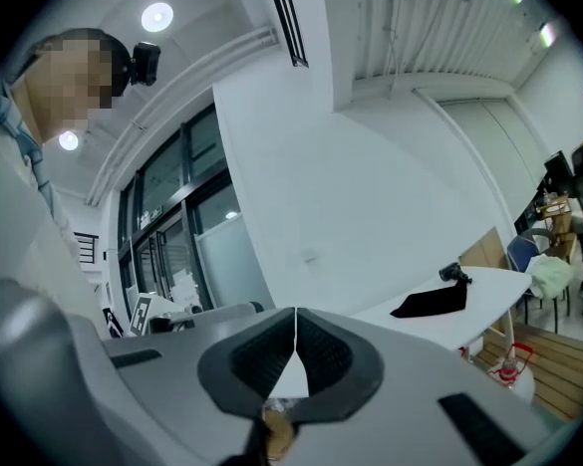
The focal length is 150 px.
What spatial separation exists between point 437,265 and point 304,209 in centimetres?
109.6

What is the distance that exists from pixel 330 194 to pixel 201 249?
5.271 feet

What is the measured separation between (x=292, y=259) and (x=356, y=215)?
561 mm

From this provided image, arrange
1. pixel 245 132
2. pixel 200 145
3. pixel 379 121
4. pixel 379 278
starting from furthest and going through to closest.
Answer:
pixel 200 145 → pixel 245 132 → pixel 379 121 → pixel 379 278

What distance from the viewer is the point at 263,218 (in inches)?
46.56

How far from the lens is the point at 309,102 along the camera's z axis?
4.200 feet

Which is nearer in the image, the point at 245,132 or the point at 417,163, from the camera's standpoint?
the point at 417,163

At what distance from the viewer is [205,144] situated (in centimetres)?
207.0

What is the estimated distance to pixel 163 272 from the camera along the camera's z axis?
69.69 inches

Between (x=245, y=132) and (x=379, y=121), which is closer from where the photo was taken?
(x=379, y=121)

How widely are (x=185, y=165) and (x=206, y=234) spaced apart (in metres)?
1.27

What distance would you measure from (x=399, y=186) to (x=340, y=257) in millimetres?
715

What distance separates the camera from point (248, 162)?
1.31 m

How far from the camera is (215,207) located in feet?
5.86

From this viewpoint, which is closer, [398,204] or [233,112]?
[398,204]

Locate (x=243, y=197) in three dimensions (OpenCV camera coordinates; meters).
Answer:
(-0.409, -0.302, 1.245)

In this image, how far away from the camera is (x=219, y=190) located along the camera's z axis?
1.80 m

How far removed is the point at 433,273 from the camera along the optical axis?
2.695ft

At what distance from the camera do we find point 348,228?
3.351 feet

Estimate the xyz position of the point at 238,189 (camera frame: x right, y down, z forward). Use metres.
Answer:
(-0.466, -0.382, 1.271)

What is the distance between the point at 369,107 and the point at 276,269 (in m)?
1.74

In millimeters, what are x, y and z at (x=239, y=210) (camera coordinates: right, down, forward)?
(-591, -256, 1667)

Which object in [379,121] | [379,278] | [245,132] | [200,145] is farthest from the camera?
[200,145]
